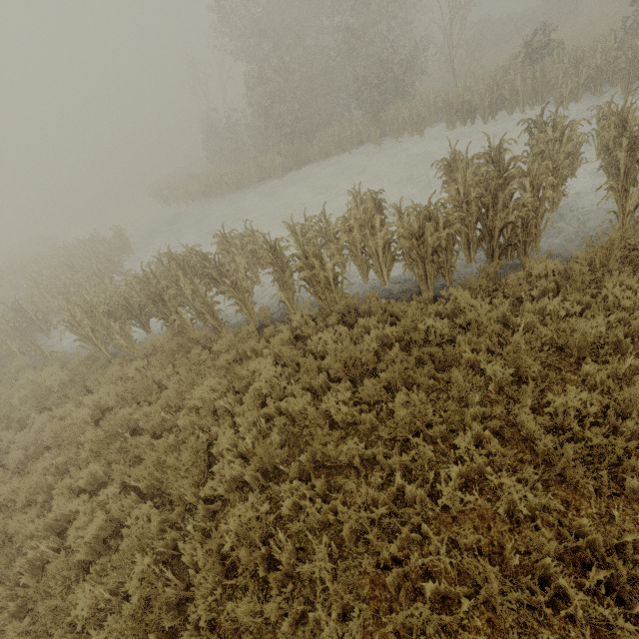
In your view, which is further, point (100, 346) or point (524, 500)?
point (100, 346)

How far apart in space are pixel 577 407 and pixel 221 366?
6230mm

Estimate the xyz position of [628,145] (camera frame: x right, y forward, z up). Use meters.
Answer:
(6.24, 6.45, 3.52)

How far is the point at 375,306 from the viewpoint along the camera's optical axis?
655 cm

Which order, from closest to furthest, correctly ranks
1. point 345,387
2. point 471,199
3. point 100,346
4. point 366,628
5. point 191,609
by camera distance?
point 366,628 → point 191,609 → point 345,387 → point 471,199 → point 100,346

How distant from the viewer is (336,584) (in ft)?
11.7

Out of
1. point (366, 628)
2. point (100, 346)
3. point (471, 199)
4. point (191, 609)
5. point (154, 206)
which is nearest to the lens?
point (366, 628)

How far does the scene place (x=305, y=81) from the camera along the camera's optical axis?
974 inches

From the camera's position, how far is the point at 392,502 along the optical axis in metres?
4.02

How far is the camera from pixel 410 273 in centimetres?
793

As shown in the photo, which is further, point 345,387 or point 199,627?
point 345,387

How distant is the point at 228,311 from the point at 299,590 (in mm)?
7573

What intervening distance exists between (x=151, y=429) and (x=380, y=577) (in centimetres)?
519

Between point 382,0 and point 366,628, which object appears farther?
point 382,0

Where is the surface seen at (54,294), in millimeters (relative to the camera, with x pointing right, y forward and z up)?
(-11006, 13266, 1057)

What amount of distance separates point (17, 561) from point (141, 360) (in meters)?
4.20

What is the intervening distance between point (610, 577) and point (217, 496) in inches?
182

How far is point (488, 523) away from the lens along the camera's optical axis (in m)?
3.53

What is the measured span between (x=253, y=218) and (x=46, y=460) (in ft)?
46.9

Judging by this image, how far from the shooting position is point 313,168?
73.3ft

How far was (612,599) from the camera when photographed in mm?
2809

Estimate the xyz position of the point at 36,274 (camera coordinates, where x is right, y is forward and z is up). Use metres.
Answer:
(-15.68, 17.70, 2.52)

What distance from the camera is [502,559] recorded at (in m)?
3.26
